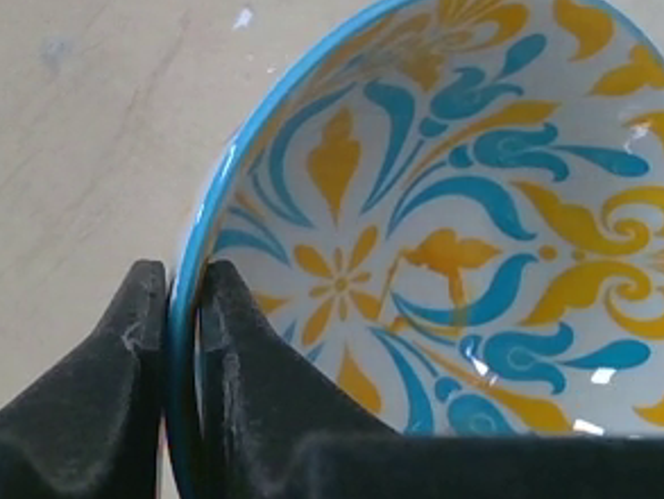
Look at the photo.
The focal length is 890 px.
distance the spot at pixel <343, 209> and the spot at pixel <631, 359>
(1) 10.8 cm
(2) 6.3 cm
2
How far back from the lens is the spot at pixel <631, 359>?
(1) 9.7 cm
(2) 18.3 cm
2
What depth would a depth sensor at the camera report for the spot at pixel <343, 209>?
(1) 34.9 cm
(2) 71.9 cm
(3) 8.2 cm
(4) 16.9 cm
4
Find the depth of the spot at pixel <452, 123>.
(1) 50.9 cm
(2) 29.7 cm
(3) 17.3 cm
3
I'd like the distance from the camera to the spot at pixel <517, 271>.
(1) 27.3 cm
(2) 18.7 cm
2
